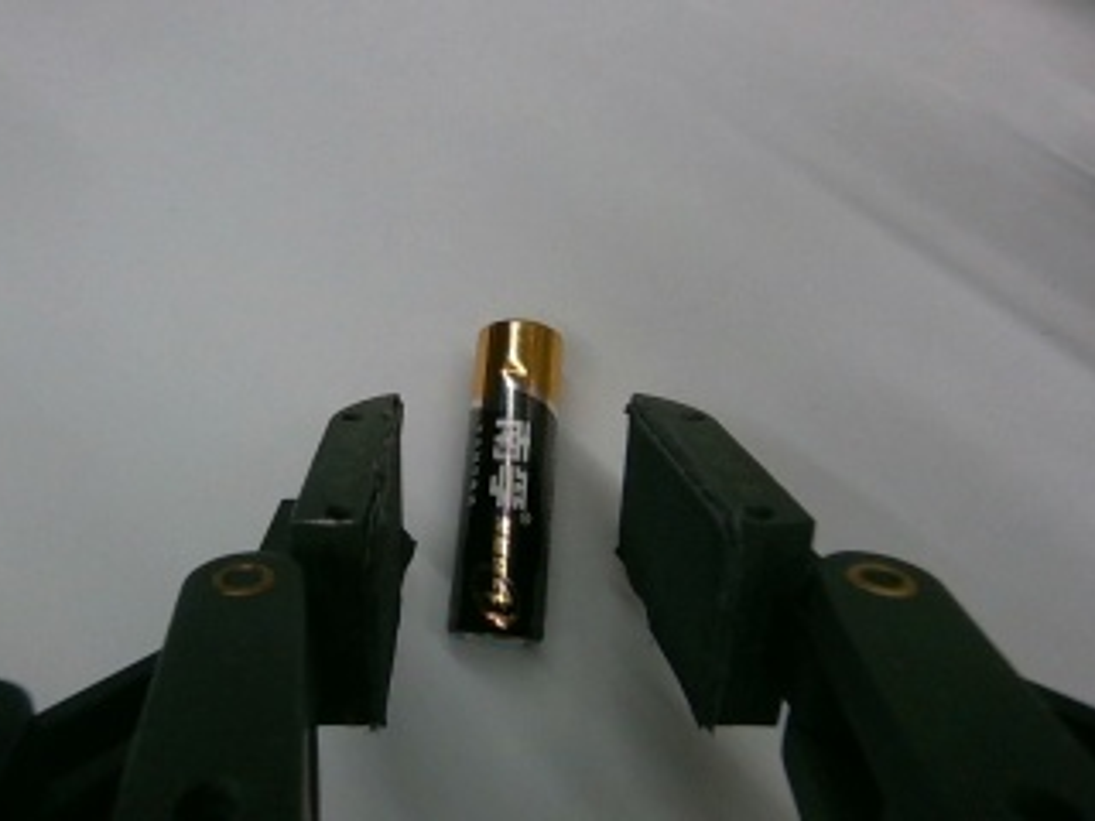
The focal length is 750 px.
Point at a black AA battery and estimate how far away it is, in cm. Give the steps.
Location: (504, 490)
Edge pixels: (495, 634), (528, 321)
Size in the image = sqrt((528 - 495)^2 + (634 - 321)^2) = 315 px
Real size: about 5.0 cm
Depth = focal length * real size / size in the image = 750 * 5.0 / 315 = 11.9 cm
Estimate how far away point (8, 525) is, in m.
0.13
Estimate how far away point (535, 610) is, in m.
0.11
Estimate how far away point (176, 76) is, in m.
0.17
